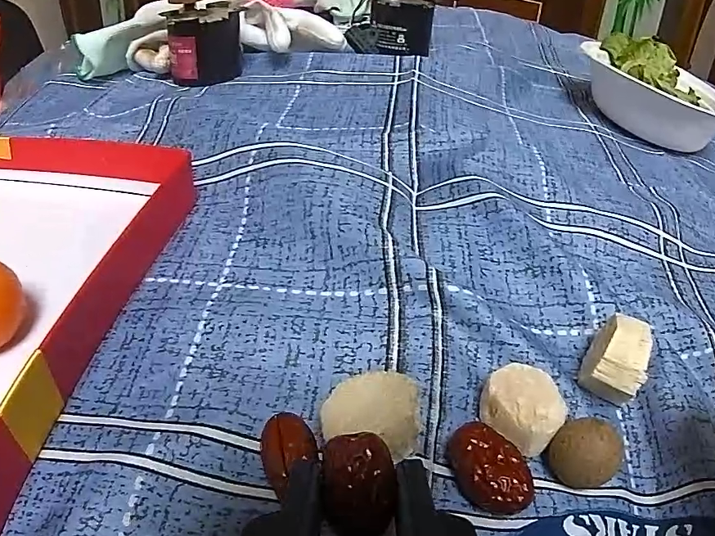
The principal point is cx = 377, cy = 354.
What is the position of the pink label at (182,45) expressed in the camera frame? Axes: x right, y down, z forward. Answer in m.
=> (-0.127, -0.219, 0.309)
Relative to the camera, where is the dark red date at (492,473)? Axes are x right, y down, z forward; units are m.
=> (0.038, 0.036, 0.133)
